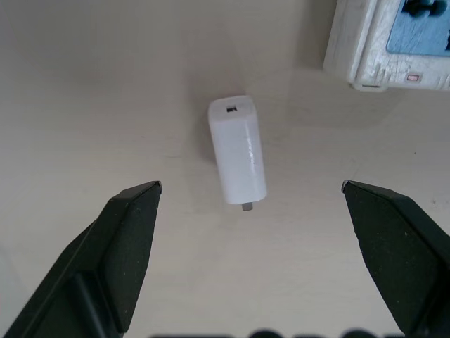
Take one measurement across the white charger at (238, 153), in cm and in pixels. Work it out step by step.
Physical size ≈ 2.3 cm
Edge pixels: (216, 158), (261, 149)
Size in pixels = √((261 - 216)² + (158 - 149)²) = 46 px
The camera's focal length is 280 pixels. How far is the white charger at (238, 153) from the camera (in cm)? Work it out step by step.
Depth = focal length × physical size / size in pixels = 280 × 2.3 / 46 = 14.0 cm
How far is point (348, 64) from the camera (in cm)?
12.0
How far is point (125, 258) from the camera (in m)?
0.07
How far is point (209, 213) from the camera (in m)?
0.19
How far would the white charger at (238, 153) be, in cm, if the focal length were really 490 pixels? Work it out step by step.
Depth = focal length × physical size / size in pixels = 490 × 2.3 / 46 = 24.5 cm
